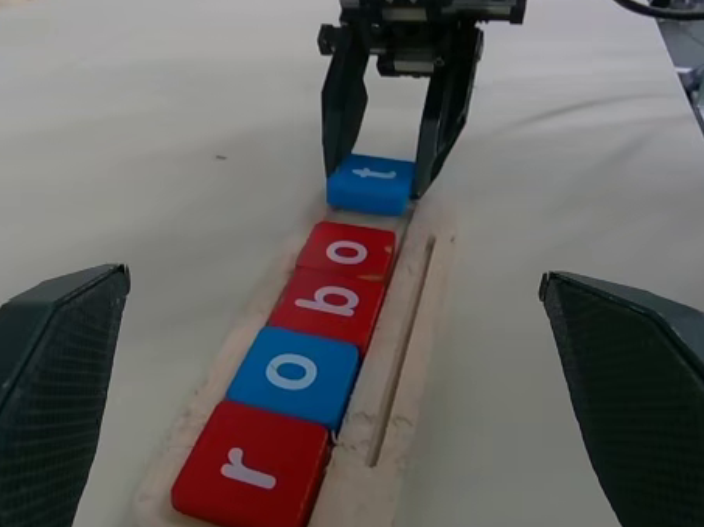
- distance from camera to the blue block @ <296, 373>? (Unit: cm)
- Roughly 16.0 centimeters.
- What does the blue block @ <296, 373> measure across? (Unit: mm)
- Roughly 29 millimeters.
